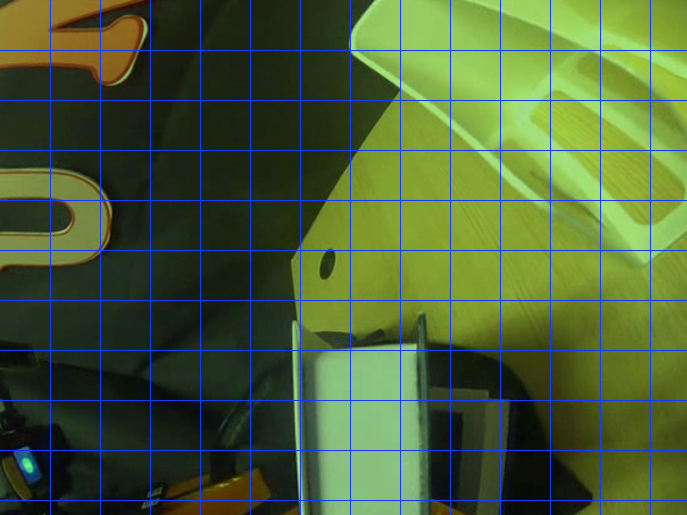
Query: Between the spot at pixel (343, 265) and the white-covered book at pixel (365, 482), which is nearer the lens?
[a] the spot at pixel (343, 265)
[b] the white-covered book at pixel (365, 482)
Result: b
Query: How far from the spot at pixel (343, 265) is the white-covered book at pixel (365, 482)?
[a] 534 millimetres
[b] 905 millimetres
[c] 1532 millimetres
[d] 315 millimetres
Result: a
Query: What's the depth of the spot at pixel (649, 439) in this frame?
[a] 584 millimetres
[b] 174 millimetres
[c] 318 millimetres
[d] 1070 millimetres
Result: b
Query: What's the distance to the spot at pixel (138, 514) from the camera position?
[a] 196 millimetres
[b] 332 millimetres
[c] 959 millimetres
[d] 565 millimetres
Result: a
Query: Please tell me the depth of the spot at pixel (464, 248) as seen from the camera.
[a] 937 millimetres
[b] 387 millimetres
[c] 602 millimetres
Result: b
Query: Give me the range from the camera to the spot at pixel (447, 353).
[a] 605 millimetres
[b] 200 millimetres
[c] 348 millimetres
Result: c
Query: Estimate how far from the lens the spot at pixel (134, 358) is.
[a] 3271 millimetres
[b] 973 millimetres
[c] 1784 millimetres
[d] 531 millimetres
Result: b
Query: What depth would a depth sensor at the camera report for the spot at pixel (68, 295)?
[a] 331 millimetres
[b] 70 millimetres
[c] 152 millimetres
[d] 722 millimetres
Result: d
